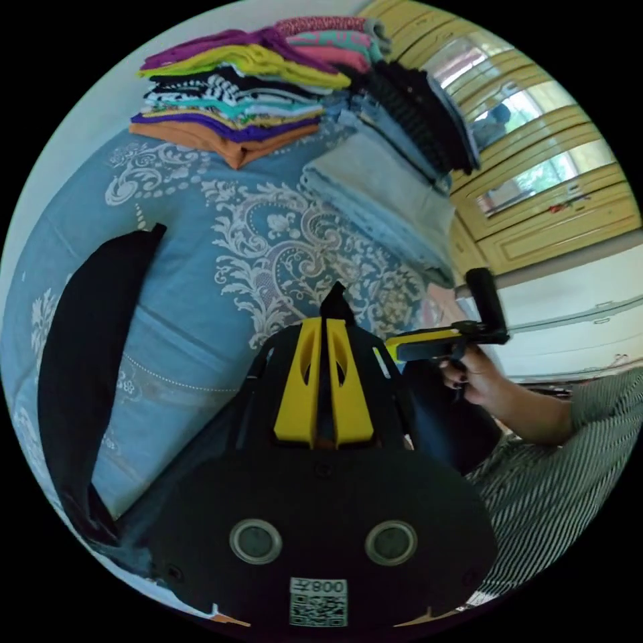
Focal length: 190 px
What depth would a depth sensor at the camera report for the spot at pixel (x=400, y=264)?
A. 164.1cm B. 99.6cm C. 36.7cm D. 60.4cm
D
Find the distance between the spot at pixel (x=246, y=238) and the camera.
A. 40.7cm B. 183.4cm C. 86.4cm
A
Under 20cm from the camera, the spot at pixel (x=278, y=324)?
A. No B. Yes
A
